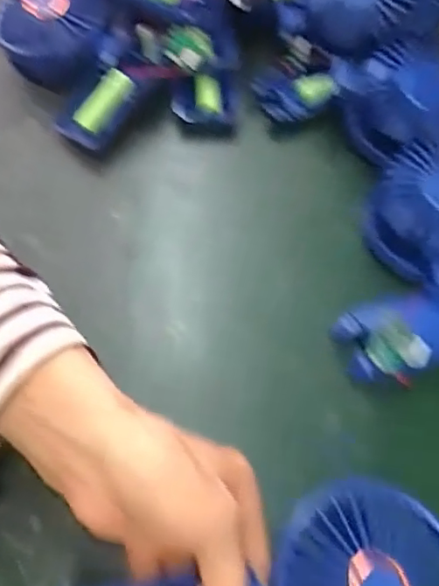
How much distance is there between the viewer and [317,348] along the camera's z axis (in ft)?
1.155

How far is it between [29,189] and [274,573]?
0.285 m

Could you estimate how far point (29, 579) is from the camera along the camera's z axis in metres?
0.283

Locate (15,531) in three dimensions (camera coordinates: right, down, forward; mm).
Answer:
(-109, 127, 290)

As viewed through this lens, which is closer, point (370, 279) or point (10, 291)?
point (10, 291)

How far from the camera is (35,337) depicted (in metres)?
0.257

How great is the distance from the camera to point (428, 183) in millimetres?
348

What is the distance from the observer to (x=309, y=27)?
0.420 m

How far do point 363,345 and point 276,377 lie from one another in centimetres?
5.8

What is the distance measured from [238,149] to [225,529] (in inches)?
10.75

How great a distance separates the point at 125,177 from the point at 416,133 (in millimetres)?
199

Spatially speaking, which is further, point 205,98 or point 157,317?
point 205,98

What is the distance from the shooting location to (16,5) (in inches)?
15.84

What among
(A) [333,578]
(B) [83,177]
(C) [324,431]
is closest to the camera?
(A) [333,578]

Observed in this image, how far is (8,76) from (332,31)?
251 mm

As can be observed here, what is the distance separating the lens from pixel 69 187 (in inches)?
15.17

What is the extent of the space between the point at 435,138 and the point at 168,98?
187mm

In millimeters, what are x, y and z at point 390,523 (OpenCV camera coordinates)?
(78, 105, 258)

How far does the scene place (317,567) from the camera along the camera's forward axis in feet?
0.823

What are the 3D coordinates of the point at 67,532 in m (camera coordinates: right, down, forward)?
(-0.081, 0.127, 0.290)

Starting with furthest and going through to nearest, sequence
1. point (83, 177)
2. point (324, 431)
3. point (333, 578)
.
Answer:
point (83, 177) > point (324, 431) > point (333, 578)

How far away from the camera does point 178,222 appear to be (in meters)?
0.379

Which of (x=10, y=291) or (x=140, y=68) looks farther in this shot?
(x=140, y=68)
